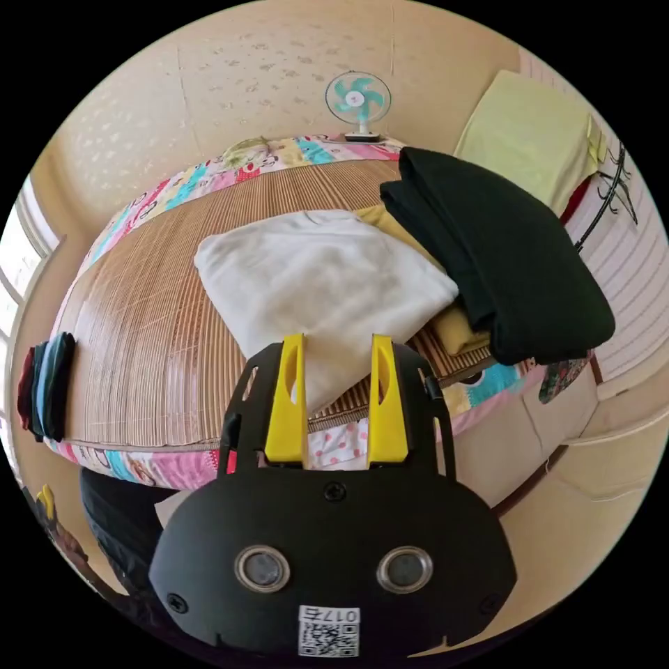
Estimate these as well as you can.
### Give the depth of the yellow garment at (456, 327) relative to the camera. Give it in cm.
21 centimeters

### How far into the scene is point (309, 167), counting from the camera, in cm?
51 centimeters

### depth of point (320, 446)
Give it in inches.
7 inches

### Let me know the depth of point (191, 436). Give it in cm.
19 centimeters

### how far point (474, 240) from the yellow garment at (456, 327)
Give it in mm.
103 millimeters

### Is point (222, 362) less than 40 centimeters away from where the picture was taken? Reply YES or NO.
YES

